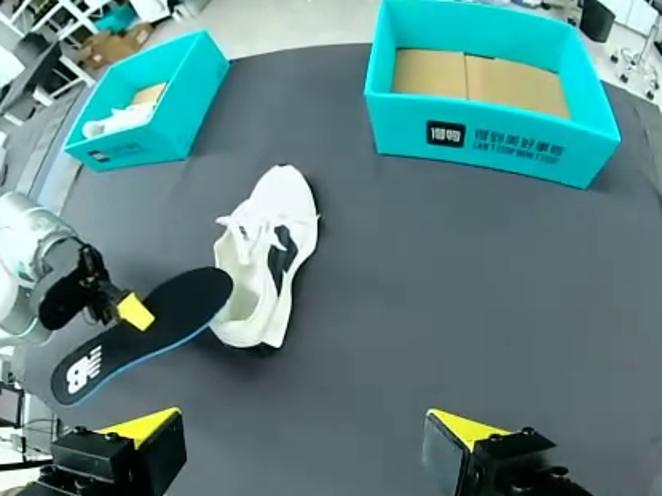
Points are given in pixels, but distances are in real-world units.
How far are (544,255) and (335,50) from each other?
597 mm

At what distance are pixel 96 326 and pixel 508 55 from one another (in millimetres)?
1036

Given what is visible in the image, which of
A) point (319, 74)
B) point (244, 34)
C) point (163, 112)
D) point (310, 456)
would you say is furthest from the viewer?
point (244, 34)

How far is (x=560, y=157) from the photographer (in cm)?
40.2

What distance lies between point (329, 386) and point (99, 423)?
0.51 metres

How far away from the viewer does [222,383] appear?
473mm

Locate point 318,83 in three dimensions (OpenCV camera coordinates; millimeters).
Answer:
(-21, -344, 639)

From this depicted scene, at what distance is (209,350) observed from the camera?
19.56 inches

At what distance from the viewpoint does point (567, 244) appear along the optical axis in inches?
16.61

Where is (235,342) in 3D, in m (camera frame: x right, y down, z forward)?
(-0.124, 0.121, 0.410)

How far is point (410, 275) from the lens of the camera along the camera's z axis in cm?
46.5

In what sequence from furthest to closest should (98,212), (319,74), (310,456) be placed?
(98,212), (319,74), (310,456)

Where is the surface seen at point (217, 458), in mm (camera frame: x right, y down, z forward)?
(-177, 329, 431)

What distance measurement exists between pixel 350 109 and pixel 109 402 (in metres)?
0.74

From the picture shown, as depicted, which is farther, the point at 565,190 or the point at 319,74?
the point at 319,74

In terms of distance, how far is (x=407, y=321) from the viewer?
1.454ft

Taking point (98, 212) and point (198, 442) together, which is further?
point (98, 212)

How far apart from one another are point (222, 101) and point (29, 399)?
1.91 meters

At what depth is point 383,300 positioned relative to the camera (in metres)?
0.46

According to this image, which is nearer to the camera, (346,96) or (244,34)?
(346,96)

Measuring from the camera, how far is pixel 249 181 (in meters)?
0.59

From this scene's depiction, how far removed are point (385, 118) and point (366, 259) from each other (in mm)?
208

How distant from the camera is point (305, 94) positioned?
2.081ft
